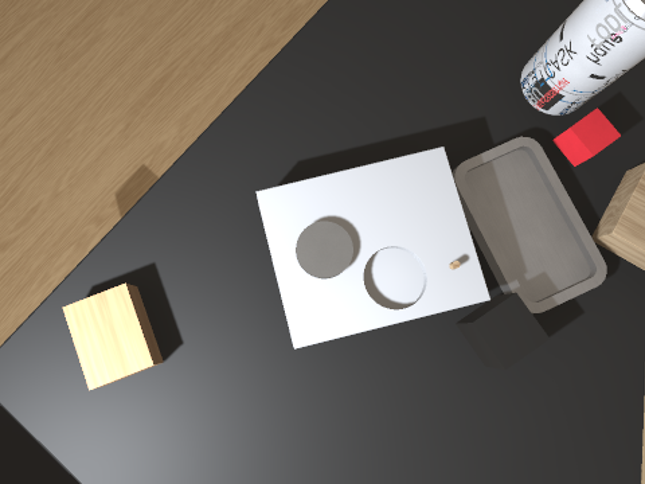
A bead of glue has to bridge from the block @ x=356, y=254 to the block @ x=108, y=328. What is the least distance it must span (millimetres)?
95

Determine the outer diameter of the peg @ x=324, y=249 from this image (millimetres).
38

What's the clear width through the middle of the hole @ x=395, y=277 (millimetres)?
42

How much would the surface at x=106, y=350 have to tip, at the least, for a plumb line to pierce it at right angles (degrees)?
0

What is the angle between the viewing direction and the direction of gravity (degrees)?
10

